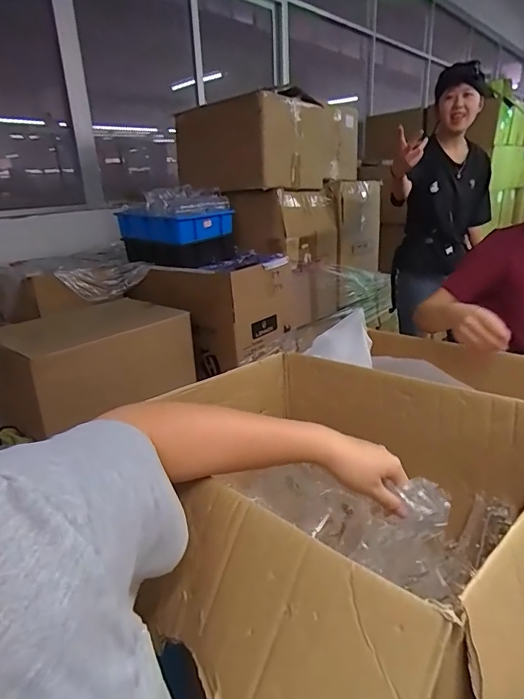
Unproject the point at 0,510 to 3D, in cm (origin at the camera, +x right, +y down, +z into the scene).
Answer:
(-11.7, 7.2, 19.9)

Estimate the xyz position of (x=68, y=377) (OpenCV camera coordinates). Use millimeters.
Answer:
(-516, 74, 1186)

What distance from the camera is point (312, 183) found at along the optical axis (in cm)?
213.6

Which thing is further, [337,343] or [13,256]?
[13,256]

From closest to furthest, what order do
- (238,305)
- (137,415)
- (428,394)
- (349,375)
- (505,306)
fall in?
1. (137,415)
2. (428,394)
3. (349,375)
4. (505,306)
5. (238,305)

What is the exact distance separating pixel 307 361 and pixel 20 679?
0.684 meters

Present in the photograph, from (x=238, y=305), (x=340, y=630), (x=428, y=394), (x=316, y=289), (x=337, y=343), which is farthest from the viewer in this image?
(x=316, y=289)

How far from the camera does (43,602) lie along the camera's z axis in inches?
7.21

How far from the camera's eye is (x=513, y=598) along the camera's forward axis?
35.4cm

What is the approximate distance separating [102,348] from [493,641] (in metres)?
1.068

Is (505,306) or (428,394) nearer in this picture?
(428,394)

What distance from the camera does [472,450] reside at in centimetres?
66.7

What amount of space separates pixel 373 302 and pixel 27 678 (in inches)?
91.44

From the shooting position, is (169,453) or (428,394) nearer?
(169,453)

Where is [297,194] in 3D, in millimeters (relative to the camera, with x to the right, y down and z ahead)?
(150, -659, 1892)

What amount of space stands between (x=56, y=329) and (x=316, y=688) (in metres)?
1.438

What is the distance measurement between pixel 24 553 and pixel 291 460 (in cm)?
32.1

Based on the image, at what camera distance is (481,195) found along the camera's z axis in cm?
183.3

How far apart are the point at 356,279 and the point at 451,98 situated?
0.770 metres

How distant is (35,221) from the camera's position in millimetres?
2069

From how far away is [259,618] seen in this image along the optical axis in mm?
377

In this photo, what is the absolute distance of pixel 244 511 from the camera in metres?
0.425

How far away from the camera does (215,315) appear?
1.478 metres
